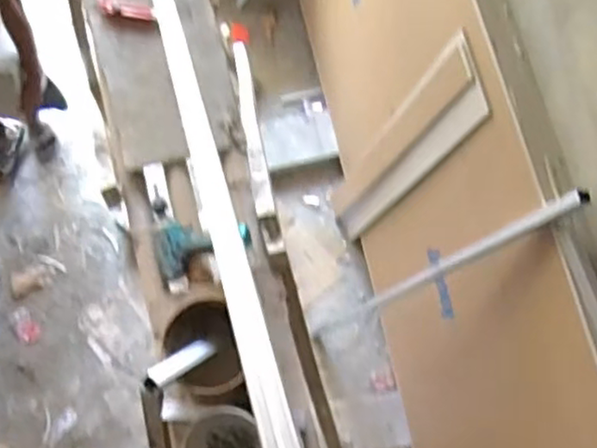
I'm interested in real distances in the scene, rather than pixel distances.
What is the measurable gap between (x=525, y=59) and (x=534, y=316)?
2.001 feet

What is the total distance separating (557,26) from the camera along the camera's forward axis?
4.801 ft

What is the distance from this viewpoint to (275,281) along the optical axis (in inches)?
54.35

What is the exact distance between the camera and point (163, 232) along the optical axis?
1.402 m

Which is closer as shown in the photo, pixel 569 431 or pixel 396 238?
pixel 569 431

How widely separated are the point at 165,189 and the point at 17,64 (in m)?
0.865

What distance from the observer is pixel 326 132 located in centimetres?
289.5

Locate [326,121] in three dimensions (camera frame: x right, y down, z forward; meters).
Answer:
(0.120, -0.435, 2.895)

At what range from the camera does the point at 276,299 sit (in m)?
1.378

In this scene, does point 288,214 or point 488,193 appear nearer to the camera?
point 488,193

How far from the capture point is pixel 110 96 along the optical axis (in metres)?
1.456

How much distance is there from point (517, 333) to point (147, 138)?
1.055 m

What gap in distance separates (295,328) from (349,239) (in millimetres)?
1290

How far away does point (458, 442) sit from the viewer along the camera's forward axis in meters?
2.206

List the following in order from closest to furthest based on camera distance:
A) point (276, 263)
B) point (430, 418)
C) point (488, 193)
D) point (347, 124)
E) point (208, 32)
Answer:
point (276, 263)
point (208, 32)
point (488, 193)
point (430, 418)
point (347, 124)

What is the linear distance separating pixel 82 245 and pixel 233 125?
157.3 centimetres

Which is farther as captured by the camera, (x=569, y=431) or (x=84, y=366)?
(x=84, y=366)

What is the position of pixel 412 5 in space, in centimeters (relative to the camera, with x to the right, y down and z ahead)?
(34.7, -66.9, 209.4)

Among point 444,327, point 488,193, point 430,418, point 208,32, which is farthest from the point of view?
point 430,418

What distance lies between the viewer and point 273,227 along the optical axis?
1.424 metres

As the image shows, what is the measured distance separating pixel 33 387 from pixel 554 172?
2133 mm

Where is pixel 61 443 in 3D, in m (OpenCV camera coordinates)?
(-0.912, 0.844, 2.557)

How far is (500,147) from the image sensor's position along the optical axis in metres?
1.665
